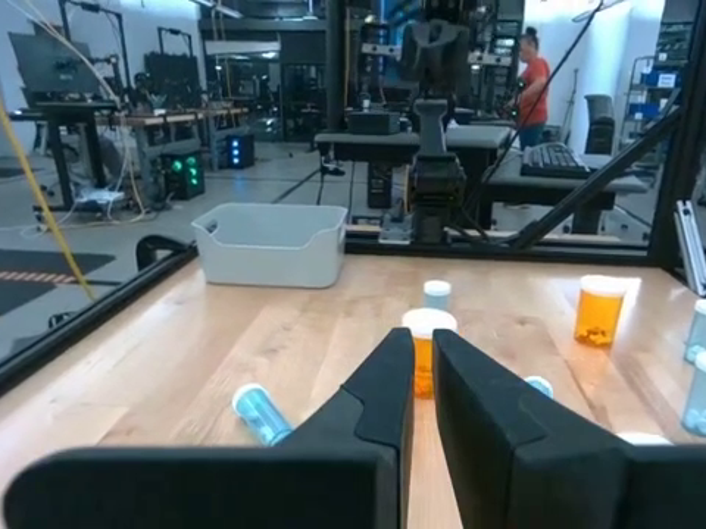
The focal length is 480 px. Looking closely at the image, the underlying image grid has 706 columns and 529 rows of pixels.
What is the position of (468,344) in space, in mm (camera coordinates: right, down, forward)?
(23, 16, 95)

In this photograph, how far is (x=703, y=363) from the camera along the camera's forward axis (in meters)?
0.335

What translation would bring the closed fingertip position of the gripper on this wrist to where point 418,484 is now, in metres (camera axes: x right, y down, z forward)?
(0.026, 0.123, 0.198)

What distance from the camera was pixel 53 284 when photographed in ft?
9.268

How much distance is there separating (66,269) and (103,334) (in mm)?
2939

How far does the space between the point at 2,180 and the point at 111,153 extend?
221.8 cm

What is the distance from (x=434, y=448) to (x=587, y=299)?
0.243 meters

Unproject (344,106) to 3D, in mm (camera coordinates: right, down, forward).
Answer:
(-19, -399, 1210)

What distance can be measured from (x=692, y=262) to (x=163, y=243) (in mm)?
754

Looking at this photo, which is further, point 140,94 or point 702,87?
point 140,94

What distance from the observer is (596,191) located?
0.680 m

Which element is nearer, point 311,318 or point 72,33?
point 311,318

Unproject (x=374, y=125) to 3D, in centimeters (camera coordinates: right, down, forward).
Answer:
(5.4, -34.6, 118.9)

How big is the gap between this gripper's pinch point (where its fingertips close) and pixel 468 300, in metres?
0.500

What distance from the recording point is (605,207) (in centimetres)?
83.5

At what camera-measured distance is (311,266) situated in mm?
615

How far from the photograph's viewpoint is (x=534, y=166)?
1080mm

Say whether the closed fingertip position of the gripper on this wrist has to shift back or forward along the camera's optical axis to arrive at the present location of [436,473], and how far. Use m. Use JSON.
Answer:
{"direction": "forward", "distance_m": 0.206}

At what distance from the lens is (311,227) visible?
0.730 m

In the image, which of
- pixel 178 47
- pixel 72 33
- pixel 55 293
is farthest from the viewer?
pixel 178 47

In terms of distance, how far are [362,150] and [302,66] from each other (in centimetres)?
412.0

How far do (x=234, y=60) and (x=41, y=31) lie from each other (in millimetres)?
1740

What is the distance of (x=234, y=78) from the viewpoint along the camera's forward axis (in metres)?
5.022

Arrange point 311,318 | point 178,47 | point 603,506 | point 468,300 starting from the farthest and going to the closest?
1. point 178,47
2. point 468,300
3. point 311,318
4. point 603,506

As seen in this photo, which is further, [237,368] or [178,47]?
[178,47]

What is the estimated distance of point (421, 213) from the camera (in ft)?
2.469

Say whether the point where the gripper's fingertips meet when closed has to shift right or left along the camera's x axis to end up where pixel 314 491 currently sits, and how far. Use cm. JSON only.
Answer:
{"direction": "left", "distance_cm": 1.9}
